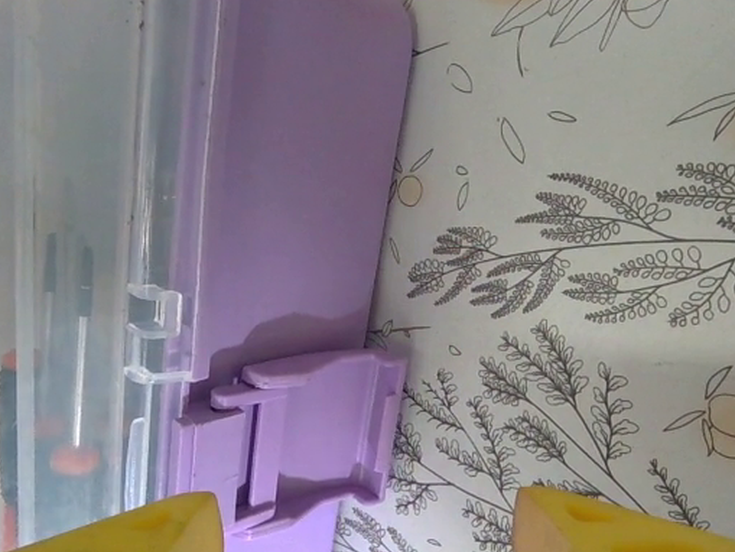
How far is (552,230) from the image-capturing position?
0.459ft

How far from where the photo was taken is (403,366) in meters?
0.168

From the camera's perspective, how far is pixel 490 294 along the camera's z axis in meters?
0.152

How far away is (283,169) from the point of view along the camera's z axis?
0.437 ft

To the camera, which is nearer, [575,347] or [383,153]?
[575,347]

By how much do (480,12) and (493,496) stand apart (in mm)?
130

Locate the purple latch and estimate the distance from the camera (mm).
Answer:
[314, 440], 151 mm

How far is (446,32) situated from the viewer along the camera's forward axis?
15.9 cm

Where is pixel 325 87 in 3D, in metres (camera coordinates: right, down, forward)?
(-0.010, -0.045, 0.137)

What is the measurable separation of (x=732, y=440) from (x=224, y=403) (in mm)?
108

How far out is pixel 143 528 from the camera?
75mm

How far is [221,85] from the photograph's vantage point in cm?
11.5

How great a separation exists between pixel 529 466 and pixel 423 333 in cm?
4.7

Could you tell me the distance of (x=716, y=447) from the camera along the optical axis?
11.6 centimetres

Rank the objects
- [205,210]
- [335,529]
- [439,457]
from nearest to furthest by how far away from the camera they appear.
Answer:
1. [205,210]
2. [439,457]
3. [335,529]

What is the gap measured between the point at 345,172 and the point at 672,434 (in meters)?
0.100

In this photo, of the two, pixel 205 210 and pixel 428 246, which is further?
pixel 428 246

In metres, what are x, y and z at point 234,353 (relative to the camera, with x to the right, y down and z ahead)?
(-0.031, 0.018, 0.131)
